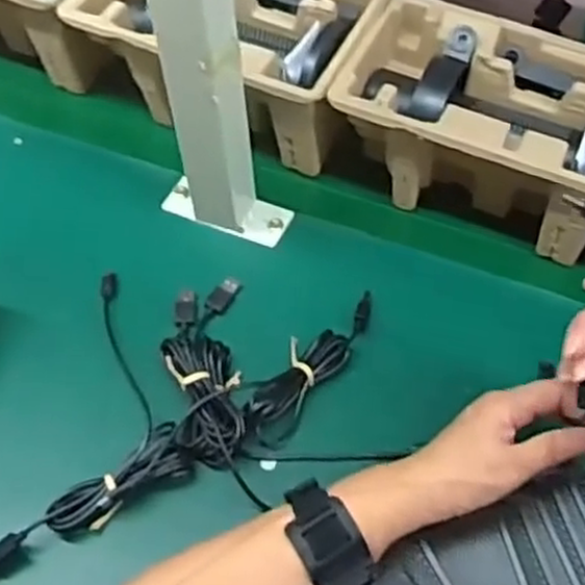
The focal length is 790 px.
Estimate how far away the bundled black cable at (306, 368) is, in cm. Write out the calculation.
Edge pixels: (369, 291), (247, 442)
Actual span: about 13.7 cm
Apparent span = sqrt((369 - 247)^2 + (442 - 291)^2) = 194 px
Distance from the camera = focal length * actual span / apparent span = 790 * 13.7 / 194 = 55.8 cm
